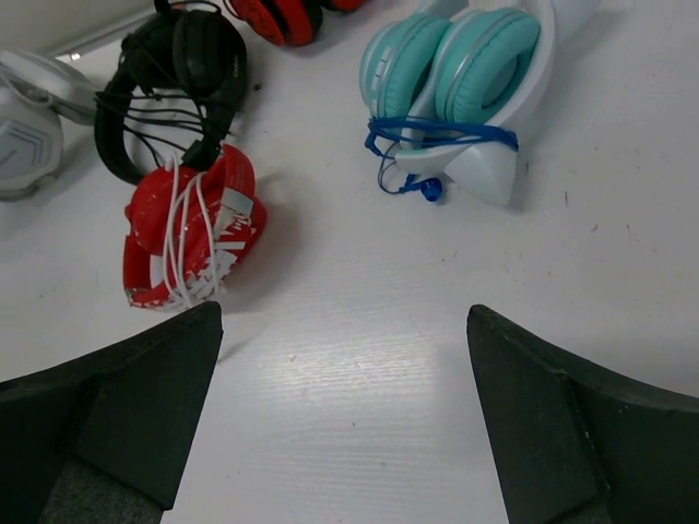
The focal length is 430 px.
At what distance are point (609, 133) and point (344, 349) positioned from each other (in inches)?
9.89

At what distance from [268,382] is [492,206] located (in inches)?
8.91

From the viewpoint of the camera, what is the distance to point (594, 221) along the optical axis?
0.293 m

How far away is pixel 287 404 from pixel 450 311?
14.9 cm

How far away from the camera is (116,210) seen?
18.39 inches

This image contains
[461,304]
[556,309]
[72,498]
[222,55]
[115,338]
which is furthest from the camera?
[115,338]

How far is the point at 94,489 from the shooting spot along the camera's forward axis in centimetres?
8.0

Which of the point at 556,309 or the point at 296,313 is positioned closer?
the point at 556,309

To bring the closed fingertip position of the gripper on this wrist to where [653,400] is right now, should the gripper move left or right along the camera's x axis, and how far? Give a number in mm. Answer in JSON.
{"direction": "right", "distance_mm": 54}

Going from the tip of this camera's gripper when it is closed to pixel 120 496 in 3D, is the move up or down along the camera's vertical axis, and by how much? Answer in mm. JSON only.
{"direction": "down", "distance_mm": 30}

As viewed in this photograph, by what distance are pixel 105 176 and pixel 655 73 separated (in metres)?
0.537

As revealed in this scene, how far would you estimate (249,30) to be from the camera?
460 mm

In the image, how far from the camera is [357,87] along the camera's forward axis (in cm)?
39.2

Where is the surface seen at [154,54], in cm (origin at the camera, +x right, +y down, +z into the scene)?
(-19.7, -19.7, 40.8)

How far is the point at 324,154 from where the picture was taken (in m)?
0.386

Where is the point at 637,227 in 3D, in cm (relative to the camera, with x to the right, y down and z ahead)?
(18.5, -2.1, 28.3)

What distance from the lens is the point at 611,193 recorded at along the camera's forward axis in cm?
29.4

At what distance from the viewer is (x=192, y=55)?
1.251ft

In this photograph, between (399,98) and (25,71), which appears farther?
(25,71)

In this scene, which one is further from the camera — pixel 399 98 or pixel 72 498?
pixel 399 98

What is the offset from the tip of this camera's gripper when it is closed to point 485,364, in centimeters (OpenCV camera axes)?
(4.4, 1.3, -2.0)

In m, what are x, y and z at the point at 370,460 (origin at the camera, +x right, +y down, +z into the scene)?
(0.008, 0.146, 0.309)

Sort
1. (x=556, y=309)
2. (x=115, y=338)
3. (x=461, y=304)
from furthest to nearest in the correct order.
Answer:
(x=115, y=338)
(x=461, y=304)
(x=556, y=309)

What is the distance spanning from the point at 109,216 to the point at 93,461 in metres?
0.457

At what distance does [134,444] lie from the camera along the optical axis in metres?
0.093

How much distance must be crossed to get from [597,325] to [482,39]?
20.0 cm

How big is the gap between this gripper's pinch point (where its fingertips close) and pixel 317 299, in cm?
20.8
